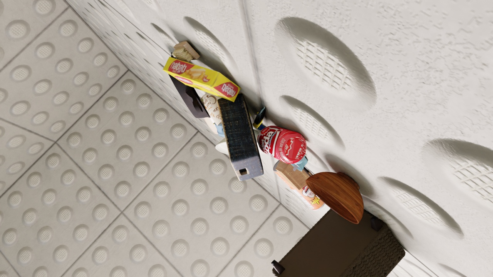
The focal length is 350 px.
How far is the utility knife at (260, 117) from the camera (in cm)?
90.6
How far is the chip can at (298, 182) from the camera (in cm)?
118.4
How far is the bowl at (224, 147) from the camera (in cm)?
109.1
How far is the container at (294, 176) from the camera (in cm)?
108.2
